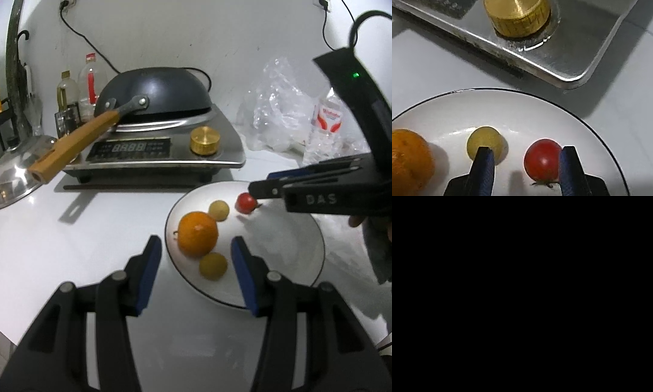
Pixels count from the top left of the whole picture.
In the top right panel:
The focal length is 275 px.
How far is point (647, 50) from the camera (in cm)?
25.5
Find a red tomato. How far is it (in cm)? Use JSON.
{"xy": [542, 161], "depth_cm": 15.4}
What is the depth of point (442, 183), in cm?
17.0
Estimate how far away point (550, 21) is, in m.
0.172
